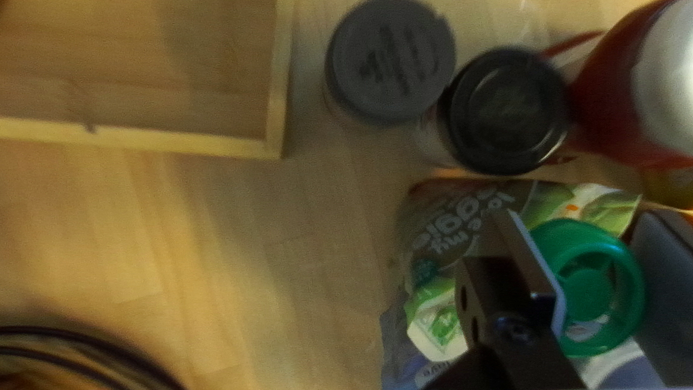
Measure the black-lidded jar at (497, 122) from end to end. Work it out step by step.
Real size: about 4.6 cm
Edges: (459, 164), (550, 64)
Apparent size = sqrt((550 - 459)^2 + (164 - 64)^2) = 135 px
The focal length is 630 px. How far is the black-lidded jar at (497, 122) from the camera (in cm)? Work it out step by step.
Distance from the camera = focal length * real size / apparent size = 630 * 4.6 / 135 = 21.5 cm
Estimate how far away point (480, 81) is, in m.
0.219
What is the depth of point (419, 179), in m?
0.329
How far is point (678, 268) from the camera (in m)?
0.135
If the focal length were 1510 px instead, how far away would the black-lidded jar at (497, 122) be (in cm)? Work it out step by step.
Distance from the camera = focal length * real size / apparent size = 1510 * 4.6 / 135 = 51.5 cm
